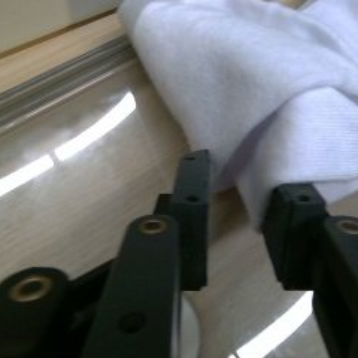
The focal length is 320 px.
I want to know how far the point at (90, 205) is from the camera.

Its depth is about 12.5 centimeters.

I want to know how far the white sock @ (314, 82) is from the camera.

Its depth is about 8.9 centimeters.

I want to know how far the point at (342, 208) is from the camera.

Its depth is about 13.6 centimeters.

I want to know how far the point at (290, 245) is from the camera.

Its depth is about 7.9 centimeters.

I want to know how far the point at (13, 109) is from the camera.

Its depth is about 13.3 centimeters.

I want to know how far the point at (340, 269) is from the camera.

Its depth is about 6.0 centimeters.

